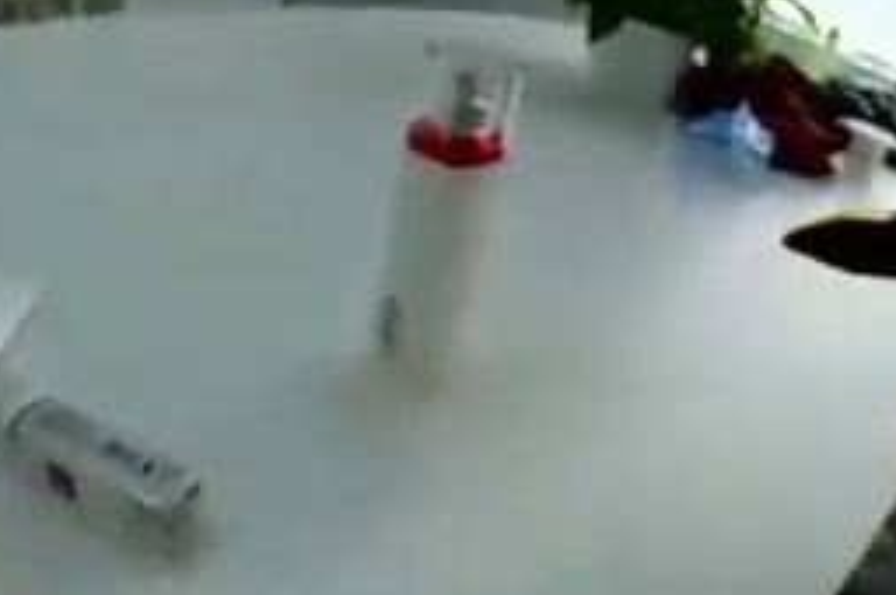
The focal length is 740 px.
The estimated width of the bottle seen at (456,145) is 4.7 cm.
